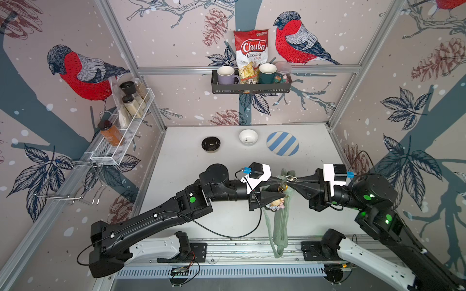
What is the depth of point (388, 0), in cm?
74.5
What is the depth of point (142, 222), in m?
0.422
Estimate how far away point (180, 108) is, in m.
1.177
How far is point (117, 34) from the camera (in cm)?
79.2
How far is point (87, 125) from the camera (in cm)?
69.8
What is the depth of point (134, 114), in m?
0.776
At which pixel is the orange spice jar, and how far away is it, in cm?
(113, 136), 68.2 cm
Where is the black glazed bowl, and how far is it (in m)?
(211, 144), 1.083 m
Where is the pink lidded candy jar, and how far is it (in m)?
(284, 67), 0.862 m
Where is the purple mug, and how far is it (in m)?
(226, 76), 0.821 m
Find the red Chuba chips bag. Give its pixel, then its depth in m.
(251, 45), 0.792 m
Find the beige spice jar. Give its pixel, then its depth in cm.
(131, 106), 77.0 cm
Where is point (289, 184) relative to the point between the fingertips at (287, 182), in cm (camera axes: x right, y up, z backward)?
0.3, -0.4, 0.3
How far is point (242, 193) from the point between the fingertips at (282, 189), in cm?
12.0
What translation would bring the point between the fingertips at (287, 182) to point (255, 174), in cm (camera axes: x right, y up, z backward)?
-9.6, 3.7, 7.4
